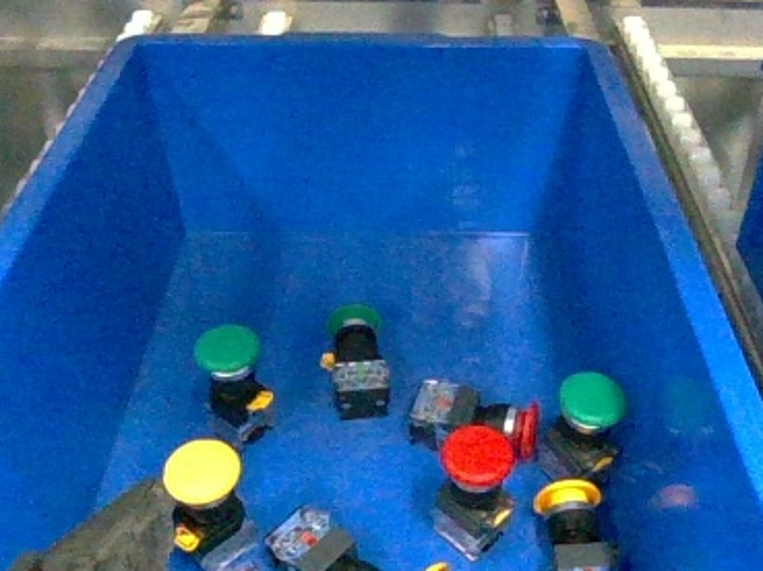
Prompt: If the yellow button located at (201, 472) were knocked directly away from the red button located at (476, 452), would it slide toward the right or left edge of the picture?
Response: left

Prompt: To widen the gap between the red button located at (476, 452) and the yellow button located at (201, 472), which way in the picture should the red button located at (476, 452) be slid, right or left?
Response: right

